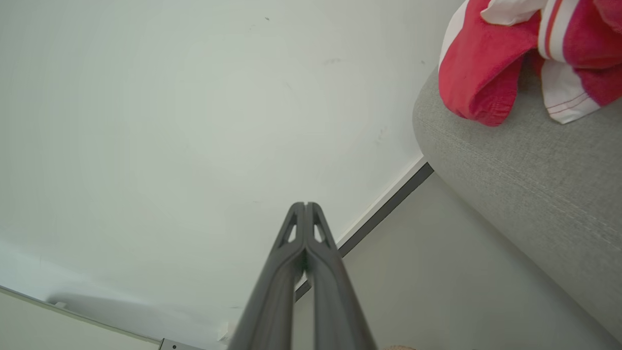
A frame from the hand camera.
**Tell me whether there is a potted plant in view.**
No

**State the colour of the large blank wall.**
White

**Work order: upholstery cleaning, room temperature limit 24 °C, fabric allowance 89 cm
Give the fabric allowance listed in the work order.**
89 cm

**In this picture, how far from the camera is the surface at <364, 106>?**
635 millimeters

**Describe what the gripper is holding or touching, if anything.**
The gripper isn't holding or touching anything.

